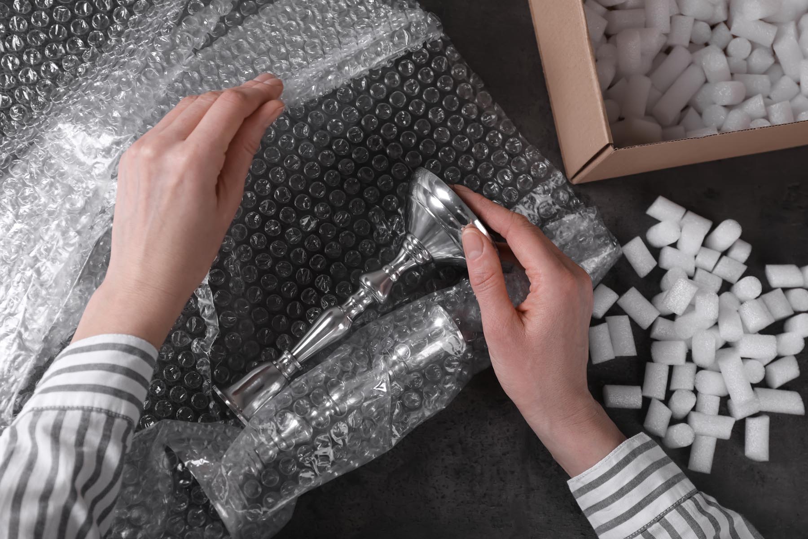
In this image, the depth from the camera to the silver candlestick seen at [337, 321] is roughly 21.3in.
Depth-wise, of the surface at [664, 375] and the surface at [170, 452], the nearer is the surface at [170, 452].
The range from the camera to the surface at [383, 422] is 21.6in.
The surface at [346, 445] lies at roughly 21.2in from the camera.
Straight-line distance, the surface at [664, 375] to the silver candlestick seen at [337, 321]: 10.7in.
